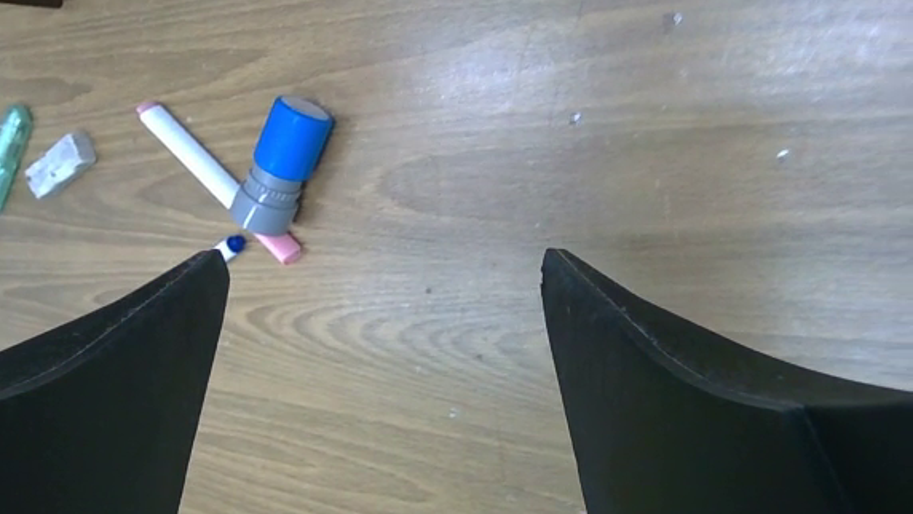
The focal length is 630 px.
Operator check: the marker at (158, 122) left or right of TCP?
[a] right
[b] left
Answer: [b]
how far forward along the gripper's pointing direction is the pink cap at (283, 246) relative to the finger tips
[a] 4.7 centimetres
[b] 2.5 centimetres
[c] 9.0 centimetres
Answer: [c]
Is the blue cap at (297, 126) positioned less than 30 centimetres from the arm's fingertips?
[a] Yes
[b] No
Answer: [a]
